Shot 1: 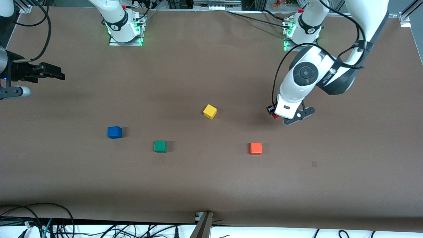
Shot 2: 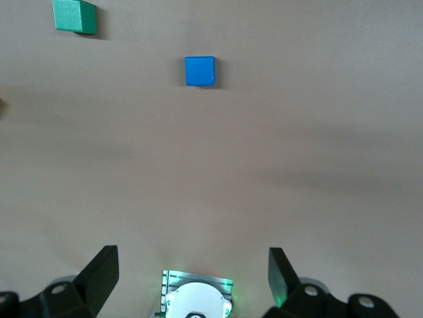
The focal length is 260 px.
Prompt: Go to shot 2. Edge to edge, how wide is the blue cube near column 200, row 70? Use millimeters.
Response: 56

